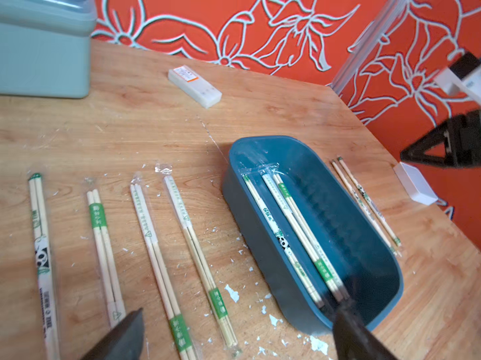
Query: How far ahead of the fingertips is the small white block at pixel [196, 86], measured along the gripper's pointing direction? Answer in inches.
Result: 15.7 in.
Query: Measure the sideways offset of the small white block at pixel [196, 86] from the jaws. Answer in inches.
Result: Left by 2.9 in.
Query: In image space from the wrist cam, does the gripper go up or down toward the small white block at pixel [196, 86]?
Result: Up.
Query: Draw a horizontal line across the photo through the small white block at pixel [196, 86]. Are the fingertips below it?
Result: Yes.
